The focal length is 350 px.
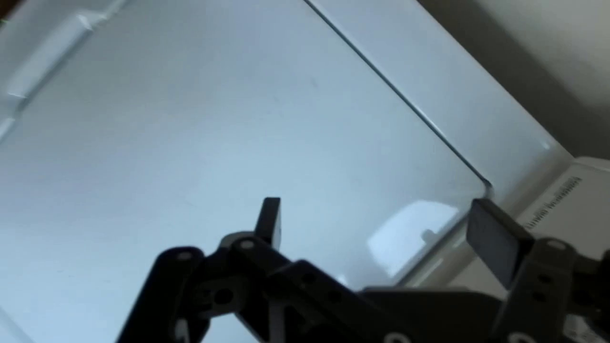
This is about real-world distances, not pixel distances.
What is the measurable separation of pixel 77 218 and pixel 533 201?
0.501 metres

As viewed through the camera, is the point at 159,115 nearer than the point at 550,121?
Yes

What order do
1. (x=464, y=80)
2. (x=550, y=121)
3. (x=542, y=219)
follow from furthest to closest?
1. (x=550, y=121)
2. (x=464, y=80)
3. (x=542, y=219)

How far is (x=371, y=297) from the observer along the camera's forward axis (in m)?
0.090

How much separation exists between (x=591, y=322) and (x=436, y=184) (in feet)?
0.913

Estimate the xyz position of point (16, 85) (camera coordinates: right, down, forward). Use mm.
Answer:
(-307, -92, 370)

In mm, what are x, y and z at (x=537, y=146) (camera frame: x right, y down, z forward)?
(249, -29, 379)

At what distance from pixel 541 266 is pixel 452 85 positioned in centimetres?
31.5

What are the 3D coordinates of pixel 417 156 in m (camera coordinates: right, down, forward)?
(0.121, -0.018, 0.382)

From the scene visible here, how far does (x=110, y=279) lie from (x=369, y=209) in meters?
0.303

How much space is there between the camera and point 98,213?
0.389 metres

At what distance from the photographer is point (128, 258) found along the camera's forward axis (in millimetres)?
394

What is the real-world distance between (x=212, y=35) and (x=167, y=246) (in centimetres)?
23.7

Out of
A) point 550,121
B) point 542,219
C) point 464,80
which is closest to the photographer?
point 542,219

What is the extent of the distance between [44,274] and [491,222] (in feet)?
1.510

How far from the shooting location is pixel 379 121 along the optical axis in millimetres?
379

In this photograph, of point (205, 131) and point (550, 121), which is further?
point (550, 121)

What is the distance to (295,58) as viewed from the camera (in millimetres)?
377

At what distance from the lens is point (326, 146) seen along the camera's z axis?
1.253 feet

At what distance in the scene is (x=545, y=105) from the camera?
0.413 metres

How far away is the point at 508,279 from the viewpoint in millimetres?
129

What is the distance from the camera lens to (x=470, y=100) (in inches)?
14.78
